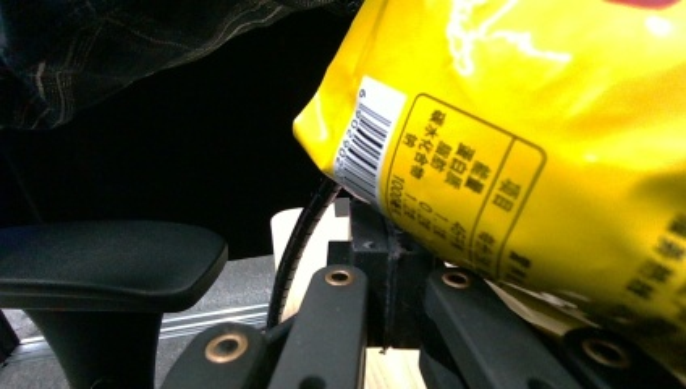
[INFO] measured distance the barcoded bag at column 502, row 122 to the black chair armrest at column 105, row 256: 28 centimeters
[INFO] measured distance the surface at column 558, row 161 to the surface at column 21, row 346: 135 centimeters
[INFO] measured distance the surface at column 173, row 315 to the surface at column 253, row 114: 73 centimeters
[INFO] measured distance the surface at column 203, row 308 to the surface at column 448, row 151: 127 centimeters
[INFO] depth order the black chair armrest at column 105, row 256 vs the barcoded bag at column 502, row 122 - farther: the black chair armrest
[INFO] larger camera distance the surface at column 253, row 114 or the surface at column 203, row 308: the surface at column 203, row 308
[INFO] the surface at column 558, row 161 z-depth: 6 centimeters
